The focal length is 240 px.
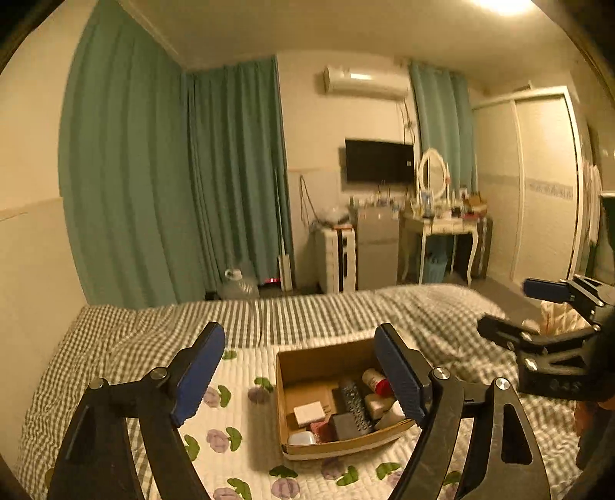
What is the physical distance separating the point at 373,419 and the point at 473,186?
289.5 centimetres

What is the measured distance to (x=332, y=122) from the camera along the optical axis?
6.543 feet

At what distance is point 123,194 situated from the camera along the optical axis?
3.423 feet

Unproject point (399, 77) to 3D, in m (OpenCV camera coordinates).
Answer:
(1.040, -1.898, 1.705)

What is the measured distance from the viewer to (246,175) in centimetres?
213.3

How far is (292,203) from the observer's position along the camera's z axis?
2241mm

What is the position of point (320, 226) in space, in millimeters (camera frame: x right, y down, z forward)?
(203, -329, 2120)

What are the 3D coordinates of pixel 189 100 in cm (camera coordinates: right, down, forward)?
(-110.8, -165.1, 180.8)

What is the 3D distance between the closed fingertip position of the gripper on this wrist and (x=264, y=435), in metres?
0.358

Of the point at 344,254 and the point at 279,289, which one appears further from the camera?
the point at 279,289

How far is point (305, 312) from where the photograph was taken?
2.232 ft

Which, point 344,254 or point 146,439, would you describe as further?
point 344,254

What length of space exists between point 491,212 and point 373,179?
4.809 feet

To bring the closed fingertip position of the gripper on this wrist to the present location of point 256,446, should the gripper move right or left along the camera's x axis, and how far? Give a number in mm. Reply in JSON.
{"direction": "left", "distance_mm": 72}

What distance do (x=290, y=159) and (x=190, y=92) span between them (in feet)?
4.394

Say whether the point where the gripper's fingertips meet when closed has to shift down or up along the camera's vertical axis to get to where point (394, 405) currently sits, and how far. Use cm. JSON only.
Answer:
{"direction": "down", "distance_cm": 19.1}

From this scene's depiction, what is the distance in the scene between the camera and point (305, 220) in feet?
7.494

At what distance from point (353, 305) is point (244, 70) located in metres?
2.462

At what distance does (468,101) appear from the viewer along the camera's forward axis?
175.7cm

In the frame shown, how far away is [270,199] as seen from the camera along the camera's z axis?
223.3 cm

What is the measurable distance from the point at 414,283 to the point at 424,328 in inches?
72.72

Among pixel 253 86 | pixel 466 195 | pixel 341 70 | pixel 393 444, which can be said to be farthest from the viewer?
pixel 466 195

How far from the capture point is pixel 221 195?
2191mm

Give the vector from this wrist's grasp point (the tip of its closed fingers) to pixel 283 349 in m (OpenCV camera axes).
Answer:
(-0.036, 0.175, 0.419)

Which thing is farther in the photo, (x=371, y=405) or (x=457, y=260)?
(x=457, y=260)

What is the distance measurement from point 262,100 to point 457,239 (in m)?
2.561

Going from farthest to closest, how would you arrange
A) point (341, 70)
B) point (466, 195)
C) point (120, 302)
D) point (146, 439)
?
point (466, 195)
point (341, 70)
point (120, 302)
point (146, 439)
